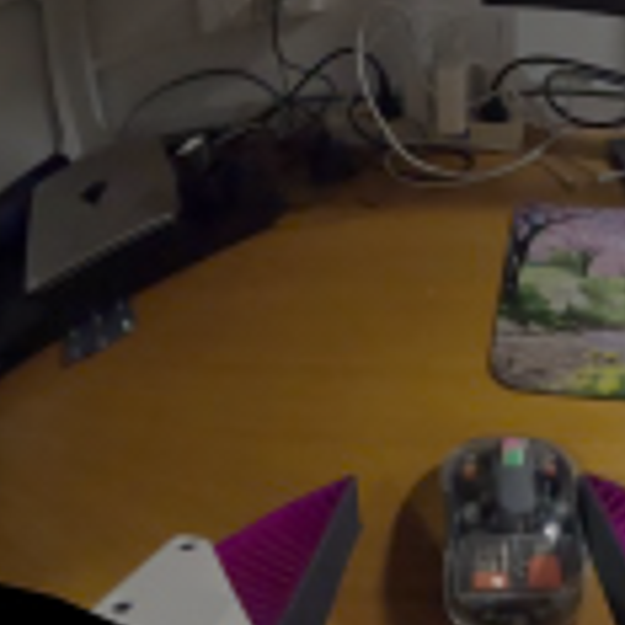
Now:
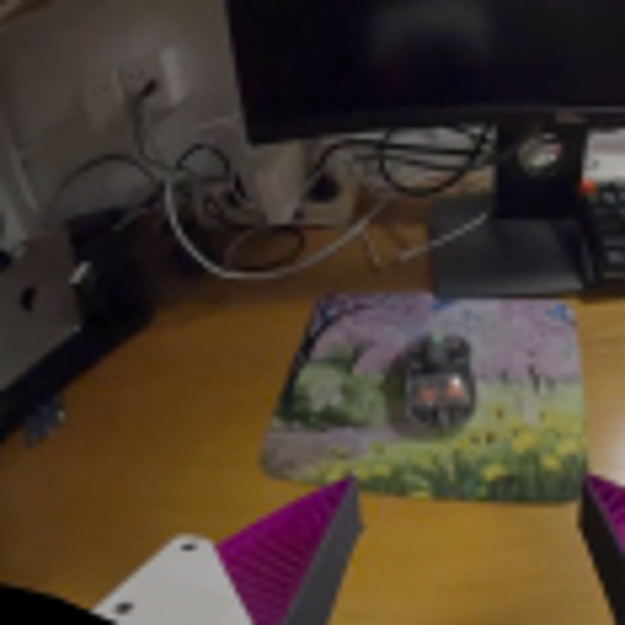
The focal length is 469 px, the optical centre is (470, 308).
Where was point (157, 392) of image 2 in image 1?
[299, 293]
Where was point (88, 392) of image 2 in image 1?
[176, 297]
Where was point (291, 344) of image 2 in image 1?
[496, 246]
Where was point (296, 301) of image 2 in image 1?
[485, 209]
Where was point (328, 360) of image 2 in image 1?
[552, 263]
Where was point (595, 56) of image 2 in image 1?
out of view
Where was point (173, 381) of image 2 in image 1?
[325, 282]
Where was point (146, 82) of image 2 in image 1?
out of view
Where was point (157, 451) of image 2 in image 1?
[306, 363]
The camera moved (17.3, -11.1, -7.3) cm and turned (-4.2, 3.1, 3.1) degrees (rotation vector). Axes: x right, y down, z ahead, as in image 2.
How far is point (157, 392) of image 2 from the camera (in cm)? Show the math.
In image 1: (299, 293)
Lens distortion: too large to triangulate
Depth ≈ 38.7 cm
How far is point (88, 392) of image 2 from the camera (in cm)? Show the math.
In image 1: (176, 297)
Lens distortion: too large to triangulate
Depth ≈ 37.7 cm
